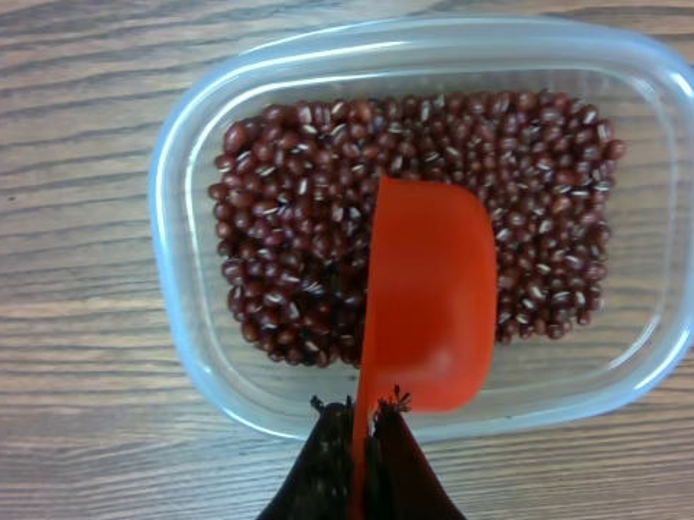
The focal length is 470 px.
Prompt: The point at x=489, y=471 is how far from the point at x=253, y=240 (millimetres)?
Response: 171 millimetres

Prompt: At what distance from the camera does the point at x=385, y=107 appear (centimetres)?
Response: 15.7 centimetres

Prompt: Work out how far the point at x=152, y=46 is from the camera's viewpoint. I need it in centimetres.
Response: 18.5 centimetres

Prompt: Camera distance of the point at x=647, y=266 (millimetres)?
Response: 207 millimetres

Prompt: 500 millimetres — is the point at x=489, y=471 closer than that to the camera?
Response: Yes

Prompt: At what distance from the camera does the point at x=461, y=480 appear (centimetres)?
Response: 23.4 centimetres

